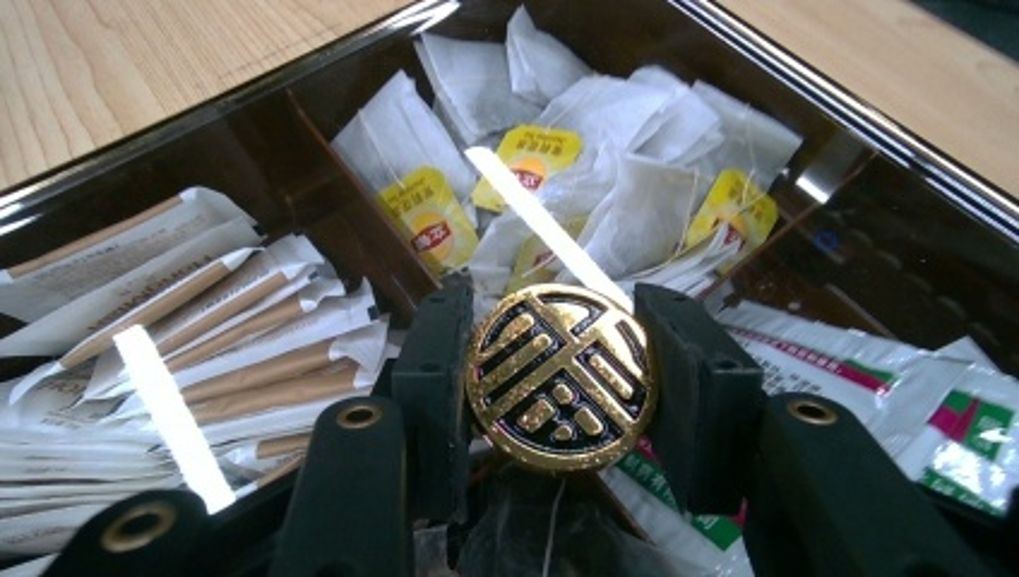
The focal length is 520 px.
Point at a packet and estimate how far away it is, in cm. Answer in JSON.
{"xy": [46, 282], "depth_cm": 13.5}
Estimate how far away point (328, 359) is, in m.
0.13
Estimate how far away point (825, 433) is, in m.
0.06
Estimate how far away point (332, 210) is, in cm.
19.0
